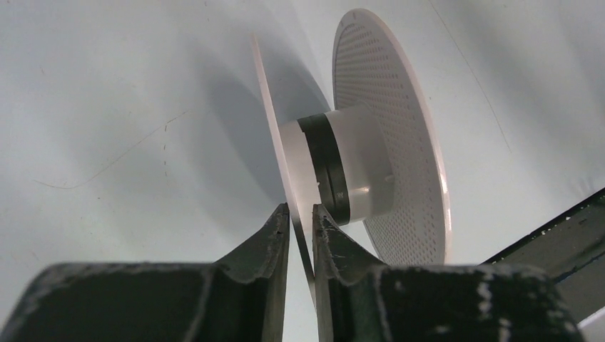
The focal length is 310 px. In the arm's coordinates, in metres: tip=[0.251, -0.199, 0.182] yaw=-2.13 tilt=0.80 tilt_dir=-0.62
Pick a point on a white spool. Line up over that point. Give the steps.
White spool: pixel (364, 171)
Going straight down, the gripper lands at: (298, 200)
Error right in the image ≈ 0.040 m
Error up in the image ≈ 0.017 m
Image right, in the arm's axes = (cos(yaw), sin(yaw)) = (cos(-2.13), sin(-2.13)) = (-0.531, -0.848)
Image up, in the arm's axes = (-sin(yaw), cos(yaw)) = (0.848, -0.531)
Move = error right × image right + error up × image up = 0.040 × (-0.531, -0.848) + 0.017 × (0.848, -0.531) = (-0.007, -0.043) m
New position = tip + move = (0.251, -0.199) + (-0.007, -0.043) = (0.244, -0.242) m
Length of the move = √((-0.007)² + (-0.043)²) = 0.044 m
Lined up already (within 0.02 m)? 0.044 ≥ 0.02, so no
